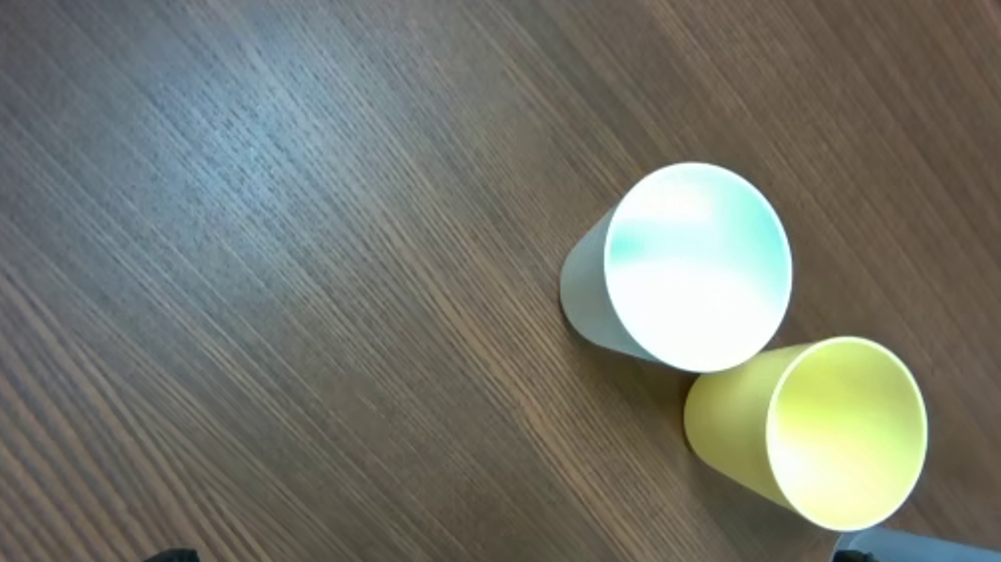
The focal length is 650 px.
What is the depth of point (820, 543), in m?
0.347
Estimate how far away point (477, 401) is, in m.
0.301
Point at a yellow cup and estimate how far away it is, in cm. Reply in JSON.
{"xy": [806, 421], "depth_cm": 31.0}
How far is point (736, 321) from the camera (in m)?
0.251
